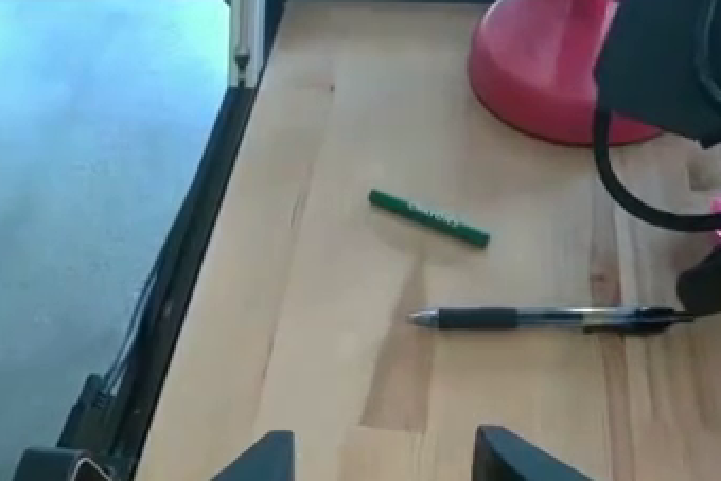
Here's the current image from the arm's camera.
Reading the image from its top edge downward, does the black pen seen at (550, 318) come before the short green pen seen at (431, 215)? No.
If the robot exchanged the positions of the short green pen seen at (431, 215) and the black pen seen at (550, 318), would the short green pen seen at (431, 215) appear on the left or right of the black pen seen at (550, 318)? Right.
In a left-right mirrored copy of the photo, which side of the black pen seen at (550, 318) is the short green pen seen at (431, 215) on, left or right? Right.
